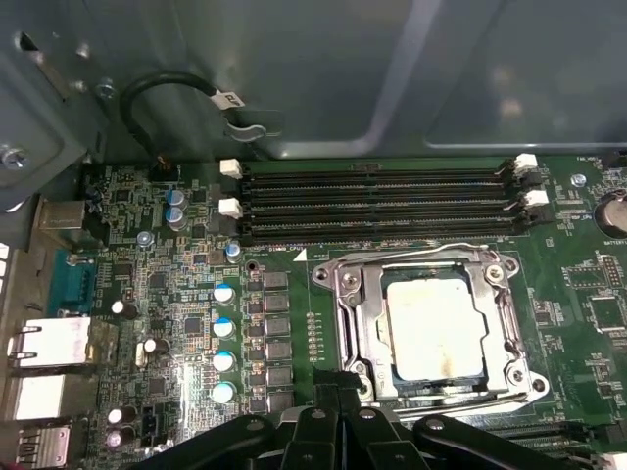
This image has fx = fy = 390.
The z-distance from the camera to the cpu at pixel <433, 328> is 17.2 centimeters.
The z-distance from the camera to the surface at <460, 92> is 16.7 centimeters.
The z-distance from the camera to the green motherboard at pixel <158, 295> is 17.6 centimeters.
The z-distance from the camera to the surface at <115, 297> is 17.4 centimeters.
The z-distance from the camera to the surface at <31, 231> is 15.1 centimeters.
